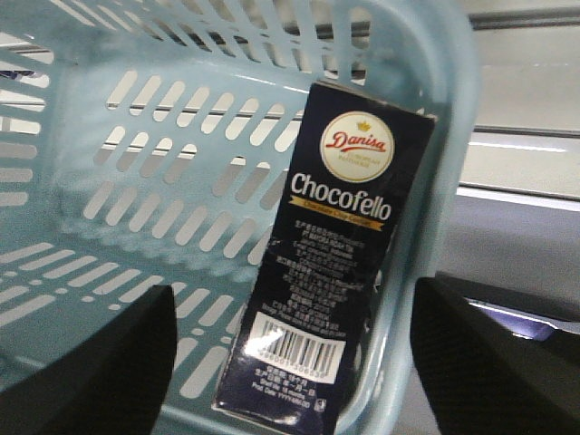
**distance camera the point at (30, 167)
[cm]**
31 centimeters

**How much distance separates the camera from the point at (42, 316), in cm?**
24 centimeters

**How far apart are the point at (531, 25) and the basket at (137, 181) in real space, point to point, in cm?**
25 centimeters

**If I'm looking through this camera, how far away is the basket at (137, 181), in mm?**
319 millimeters

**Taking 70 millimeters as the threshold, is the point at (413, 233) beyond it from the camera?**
Yes

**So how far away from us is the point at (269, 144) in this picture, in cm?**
29 centimeters

